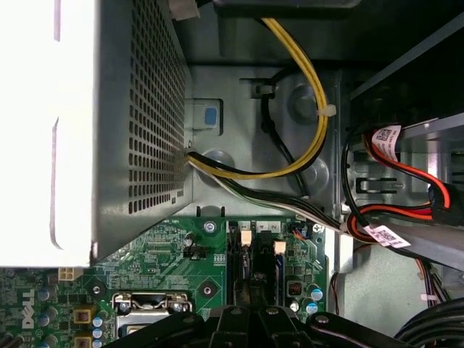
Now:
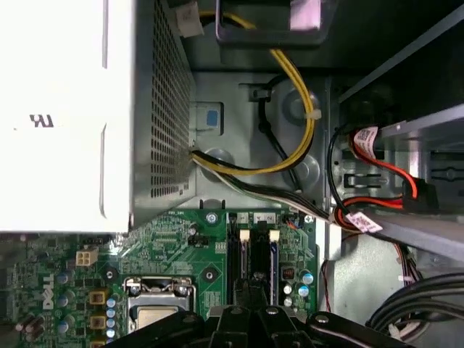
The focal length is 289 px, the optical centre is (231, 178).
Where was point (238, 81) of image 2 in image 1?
[239, 76]
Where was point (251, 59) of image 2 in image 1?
[253, 50]
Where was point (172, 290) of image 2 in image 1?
[166, 307]
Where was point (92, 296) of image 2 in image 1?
[76, 314]
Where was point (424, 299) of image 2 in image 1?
[452, 324]
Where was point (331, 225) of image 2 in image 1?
[342, 235]
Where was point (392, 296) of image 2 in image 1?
[414, 317]
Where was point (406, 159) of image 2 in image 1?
[424, 161]
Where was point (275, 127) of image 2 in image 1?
[280, 127]
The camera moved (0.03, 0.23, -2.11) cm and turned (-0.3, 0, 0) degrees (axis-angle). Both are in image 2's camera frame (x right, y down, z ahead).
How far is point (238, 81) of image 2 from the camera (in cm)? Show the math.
Same point in image 1: (239, 76)
Lens distortion: small
Without the rotation = (239, 76) rotated by (0.3, 0, 0) degrees = (239, 74)
Parallax in y = 74 - 81 = -7 px, too small to triangulate
Estimated depth ≈ 22.9 cm
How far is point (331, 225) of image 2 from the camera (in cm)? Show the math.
Same point in image 1: (342, 235)
Lens distortion: small
Without the rotation = (342, 235) rotated by (0.3, 0, 0) degrees = (342, 233)
Parallax in x = 342 - 331 = 11 px
Pixels from centre = 342 - 231 = 111 px
Depth = (focal length · move right - pixels from centre · move ahead) / parallax = (289 · 0.03 - 111 · (-2.11)) / 11 = (8.67 - (-234.21)) / 11 = 242.88 / 11 = 22.1 cm
